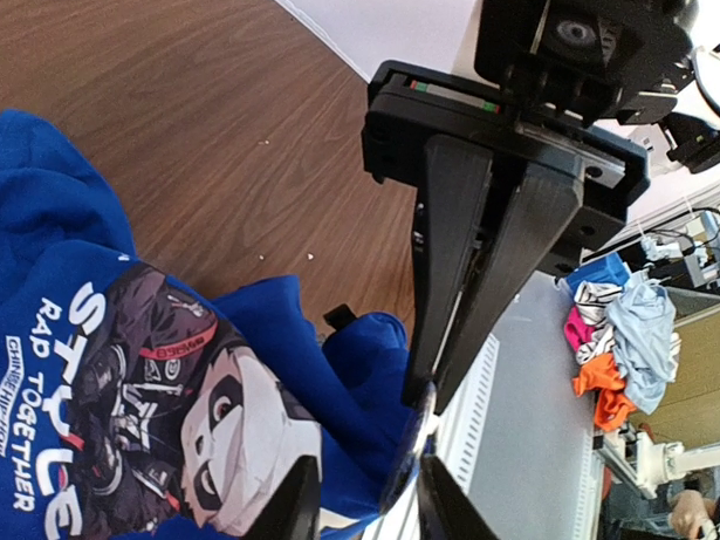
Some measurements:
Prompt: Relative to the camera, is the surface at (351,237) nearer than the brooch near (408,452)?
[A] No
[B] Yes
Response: A

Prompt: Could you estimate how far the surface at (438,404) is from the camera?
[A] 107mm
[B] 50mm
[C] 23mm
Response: A

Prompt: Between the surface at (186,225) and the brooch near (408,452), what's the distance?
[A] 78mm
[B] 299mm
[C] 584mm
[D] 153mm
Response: B

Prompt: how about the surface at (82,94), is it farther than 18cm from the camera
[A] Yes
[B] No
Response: A

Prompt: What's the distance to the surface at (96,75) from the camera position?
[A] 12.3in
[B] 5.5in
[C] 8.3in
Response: A

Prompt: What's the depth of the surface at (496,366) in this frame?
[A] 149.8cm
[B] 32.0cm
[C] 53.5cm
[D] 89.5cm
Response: C

